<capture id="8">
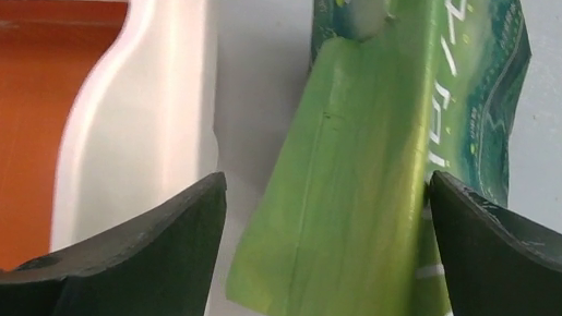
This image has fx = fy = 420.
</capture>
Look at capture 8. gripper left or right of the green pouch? left
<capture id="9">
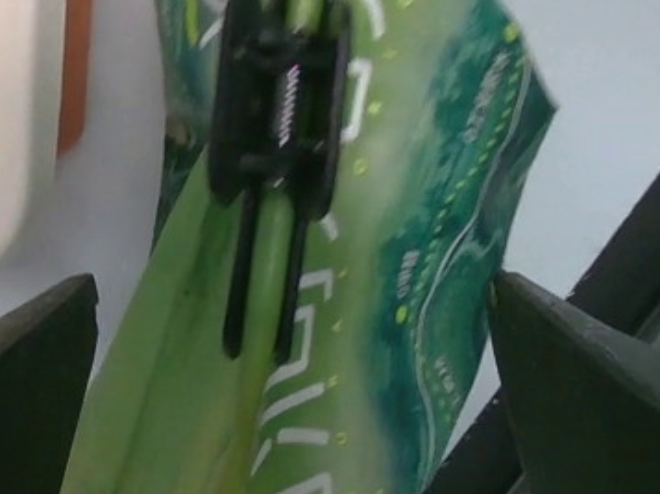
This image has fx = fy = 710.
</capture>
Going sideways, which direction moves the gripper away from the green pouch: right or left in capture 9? right
